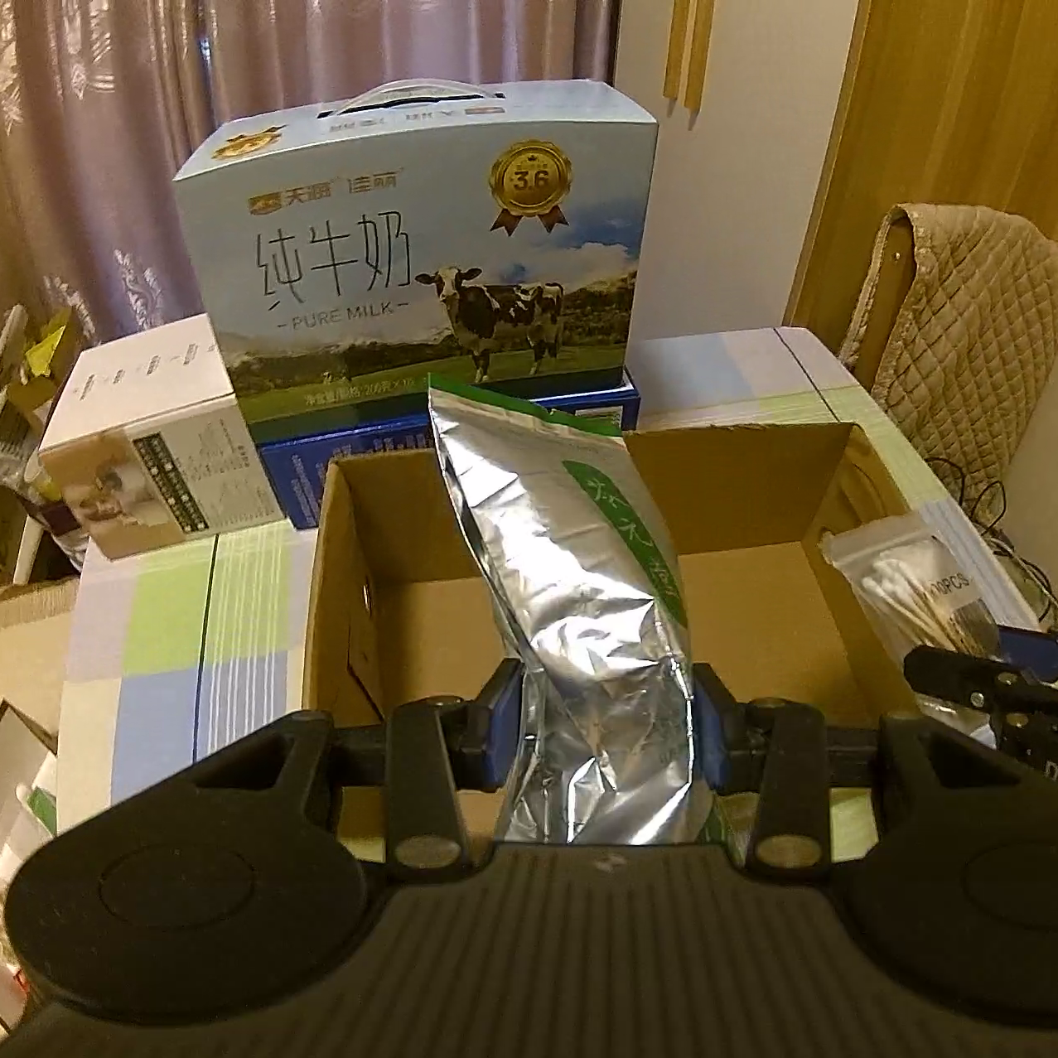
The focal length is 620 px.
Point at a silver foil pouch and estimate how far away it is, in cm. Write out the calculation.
Position in the image: (577, 597)
Edges: (500, 624), (681, 594)
Apparent size = √((681 − 500)² + (624 − 594)²) = 183 px
Real size ≈ 4.1 cm
Distance from the camera = focal length × real size ÷ apparent size = 620 × 4.1 ÷ 183 = 13.9 cm
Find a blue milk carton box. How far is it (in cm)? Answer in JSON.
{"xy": [416, 241], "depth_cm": 31.2}
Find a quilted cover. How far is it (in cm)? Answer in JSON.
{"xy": [958, 332], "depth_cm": 67.3}
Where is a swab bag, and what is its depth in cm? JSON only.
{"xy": [917, 593], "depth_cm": 21.1}
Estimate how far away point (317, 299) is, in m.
0.32
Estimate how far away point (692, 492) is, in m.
0.41
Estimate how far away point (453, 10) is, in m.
0.88
